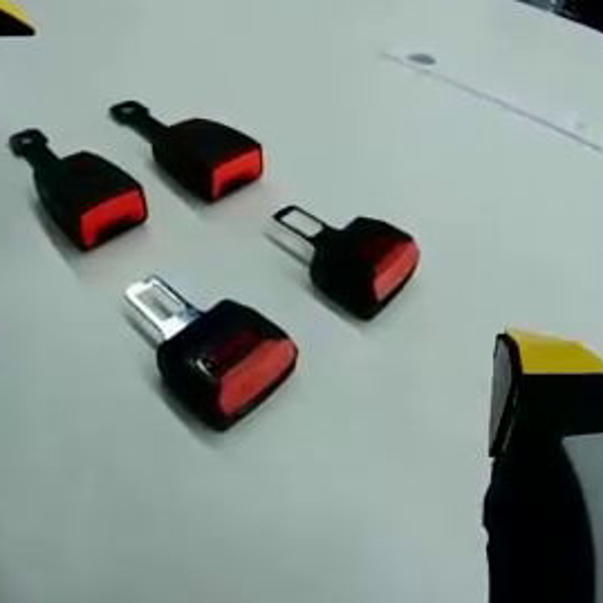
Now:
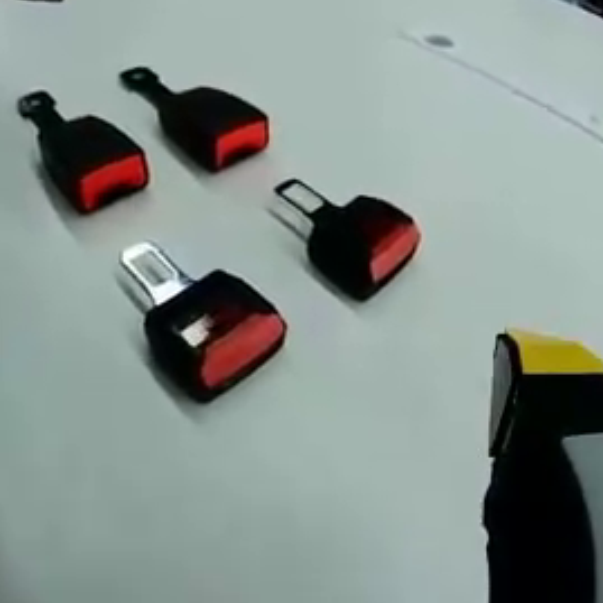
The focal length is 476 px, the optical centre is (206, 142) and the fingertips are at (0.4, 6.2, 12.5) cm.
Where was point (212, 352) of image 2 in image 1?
[228, 381]
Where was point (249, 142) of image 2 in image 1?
[245, 171]
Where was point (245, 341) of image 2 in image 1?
[259, 368]
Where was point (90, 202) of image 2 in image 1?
[91, 239]
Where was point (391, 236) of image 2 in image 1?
[391, 255]
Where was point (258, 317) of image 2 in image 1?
[270, 343]
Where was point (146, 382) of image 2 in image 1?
[162, 414]
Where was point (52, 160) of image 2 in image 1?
[50, 198]
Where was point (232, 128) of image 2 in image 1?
[227, 159]
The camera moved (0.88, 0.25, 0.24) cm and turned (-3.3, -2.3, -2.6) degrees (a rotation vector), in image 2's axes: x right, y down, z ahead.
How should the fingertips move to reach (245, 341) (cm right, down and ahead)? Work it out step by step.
In image 1: (259, 368)
Lens distortion: noticeable, but triangulation still works here
With the camera's turn undone = (259, 368) rotated by (3.3, 2.3, 2.6) degrees = (267, 339)
Parallax in x = 267 - 245 = 22 px
Pixels from centre = 267 - 206 = 61 px
Depth = (focal length · move right - pixels from centre · move ahead) / parallax = (476 · 0.88 - 61 · 0.24) / 22 = (418.88 - 14.64) / 22 = 404.24 / 22 = 18.4 cm
Right of the camera ≈ 1.6 cm
Down from the camera ≈ 8.2 cm
Offset = (right, down, depth) - fingertips = (1.6, 8.2, 18.4) - (0.4, 6.2, 12.5) = (1.2, 2.0, 5.9) cm
Between the fingers? no
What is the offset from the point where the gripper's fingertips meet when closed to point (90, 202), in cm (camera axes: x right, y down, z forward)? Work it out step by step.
In image 1: (91, 239)
Lens distortion: too large to triangulate
Depth by eye ≈ 27.9 cm
Right of the camera = (x - centre x) · depth / focal length = (90 - 206) · 27.9 / 476 = -6.8 cm
Down from the camera = (y - centre y) · depth / focal length = (202 - 142) · 27.9 / 476 = 3.5 cm
Offset = (right, down, depth) - fingertips = (-6.8, 3.5, 27.9) - (0.4, 6.2, 12.5) = (-7.2, -2.7, 15.4) cm
Between the fingers? no
